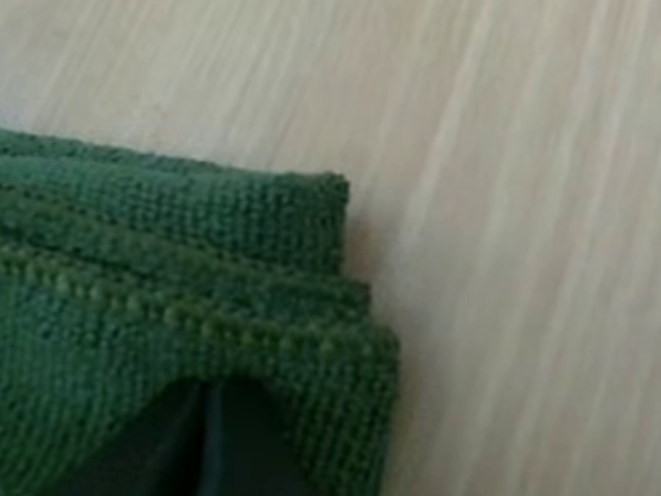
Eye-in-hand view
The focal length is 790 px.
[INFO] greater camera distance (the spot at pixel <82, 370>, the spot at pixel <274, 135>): spot at pixel <274, 135>
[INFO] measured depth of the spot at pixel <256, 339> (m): 0.108
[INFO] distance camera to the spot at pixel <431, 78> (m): 0.134
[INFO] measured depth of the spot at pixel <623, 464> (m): 0.110
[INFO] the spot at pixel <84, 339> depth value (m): 0.113
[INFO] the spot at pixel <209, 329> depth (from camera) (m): 0.109
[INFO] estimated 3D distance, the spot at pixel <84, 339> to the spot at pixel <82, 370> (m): 0.004
